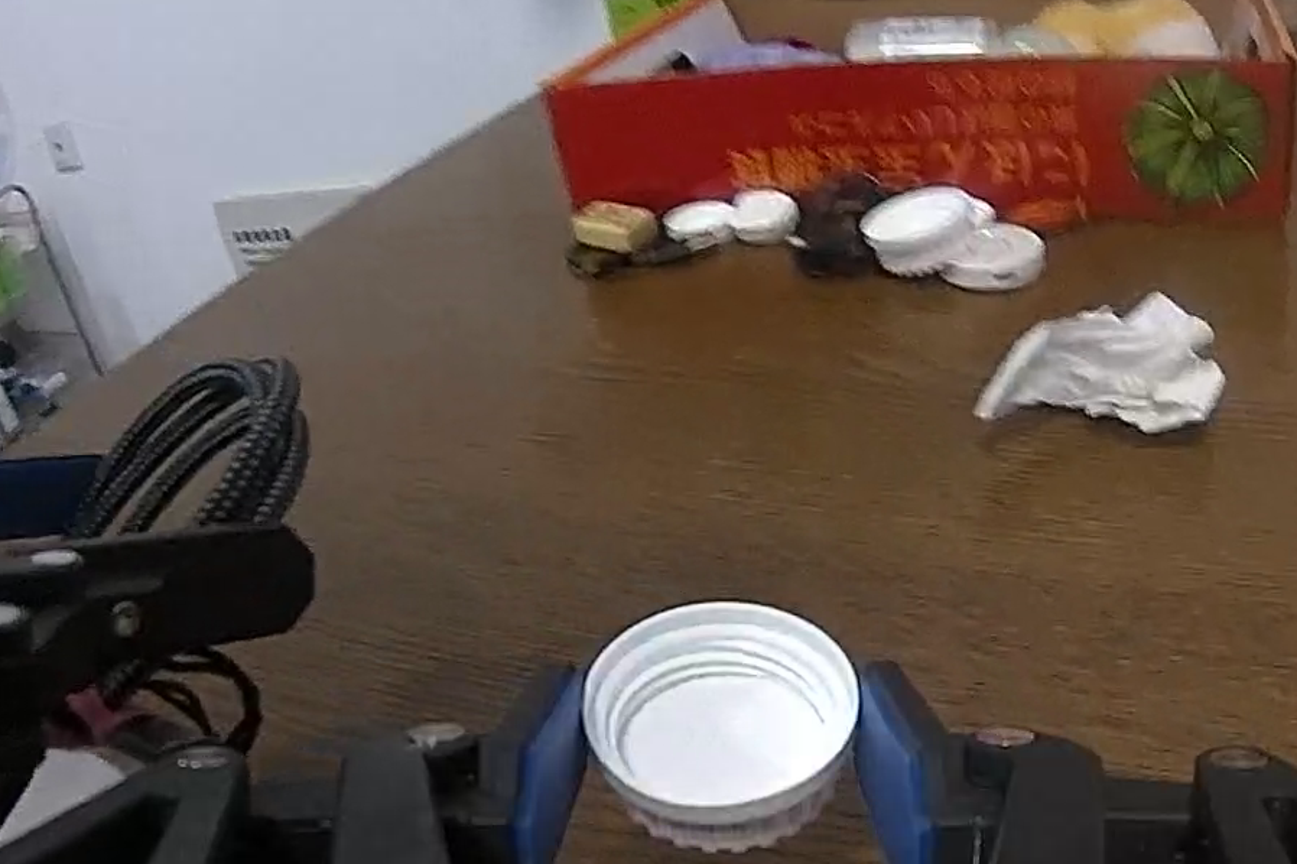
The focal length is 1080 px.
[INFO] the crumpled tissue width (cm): 3.2
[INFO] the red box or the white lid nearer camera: white lid
